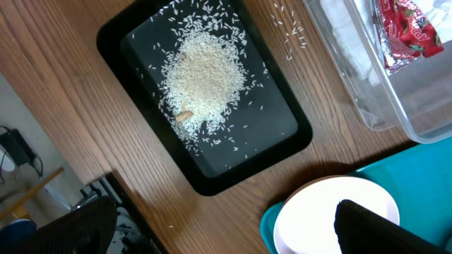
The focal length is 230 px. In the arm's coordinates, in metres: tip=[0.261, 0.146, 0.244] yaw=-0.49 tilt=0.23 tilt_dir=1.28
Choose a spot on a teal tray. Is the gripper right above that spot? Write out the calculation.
Teal tray: pixel (413, 173)
Where the gripper would land: (234, 111)
Offset right in the image ≈ 0.274 m
Offset up in the image ≈ -0.089 m
Image right, in the arm's axes = (cos(yaw), sin(yaw)) = (cos(-0.49), sin(-0.49)) = (0.882, -0.471)
Image up, in the arm's axes = (-sin(yaw), cos(yaw)) = (0.471, 0.882)
Move = offset right × image right + offset up × image up = 0.274 × (0.882, -0.471) + (-0.089) × (0.471, 0.882) = (0.200, -0.208) m
New position = tip + move = (0.261, 0.146) + (0.200, -0.208) = (0.461, -0.062) m
Distance to move = √(0.200² + (-0.208)²) = 0.289 m
Lined up (within 0.02 m)? 0.289 ≥ 0.02, so no
